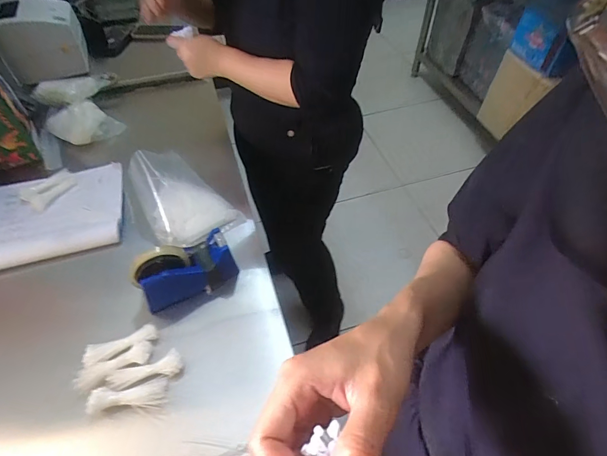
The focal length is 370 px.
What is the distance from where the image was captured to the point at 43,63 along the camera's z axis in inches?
38.20

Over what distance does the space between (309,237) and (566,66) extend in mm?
1039

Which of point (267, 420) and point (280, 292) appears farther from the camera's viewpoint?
point (280, 292)

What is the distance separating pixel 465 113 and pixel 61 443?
231.8 cm

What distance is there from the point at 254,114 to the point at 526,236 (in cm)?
70.5

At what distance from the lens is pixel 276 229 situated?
3.877 feet

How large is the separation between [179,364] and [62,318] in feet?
2.489

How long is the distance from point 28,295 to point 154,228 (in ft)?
1.967

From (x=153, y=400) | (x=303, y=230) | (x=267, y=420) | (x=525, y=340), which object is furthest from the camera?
(x=303, y=230)

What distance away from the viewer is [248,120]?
850mm

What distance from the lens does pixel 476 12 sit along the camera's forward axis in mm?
1555

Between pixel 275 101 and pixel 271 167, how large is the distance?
310mm

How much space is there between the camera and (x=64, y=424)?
3.303 feet

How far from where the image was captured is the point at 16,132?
2.554 ft

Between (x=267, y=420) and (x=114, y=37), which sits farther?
(x=114, y=37)

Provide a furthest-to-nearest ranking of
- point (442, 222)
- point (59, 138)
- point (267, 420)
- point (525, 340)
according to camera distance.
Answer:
point (442, 222) > point (59, 138) > point (525, 340) > point (267, 420)

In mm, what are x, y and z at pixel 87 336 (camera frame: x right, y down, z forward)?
(-660, 330, 1138)

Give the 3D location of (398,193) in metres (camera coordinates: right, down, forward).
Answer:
(0.428, -0.161, 1.701)

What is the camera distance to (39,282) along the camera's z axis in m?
1.026

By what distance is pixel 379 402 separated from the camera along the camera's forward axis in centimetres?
19.5

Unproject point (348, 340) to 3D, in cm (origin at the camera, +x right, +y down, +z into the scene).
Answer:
(2.6, 6.6, 22.6)

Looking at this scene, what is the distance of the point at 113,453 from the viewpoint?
1.032 metres
